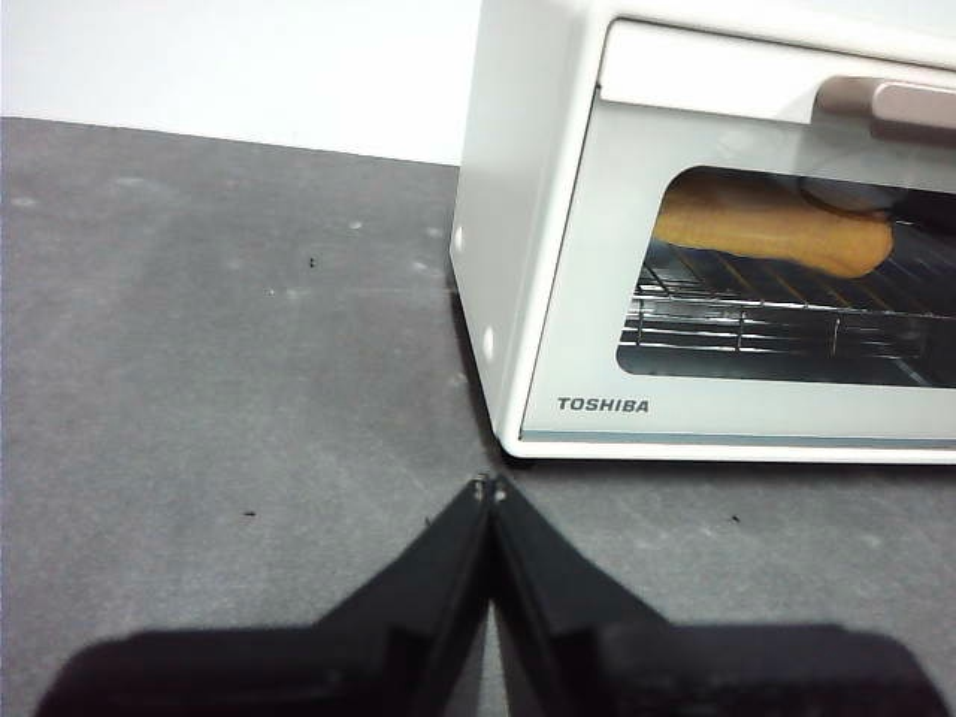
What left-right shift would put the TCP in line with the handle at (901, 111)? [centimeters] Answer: 12.2 cm to the right
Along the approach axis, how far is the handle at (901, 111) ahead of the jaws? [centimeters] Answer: ~11.2 cm
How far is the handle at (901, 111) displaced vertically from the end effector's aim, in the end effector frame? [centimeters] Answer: 6.9 cm up
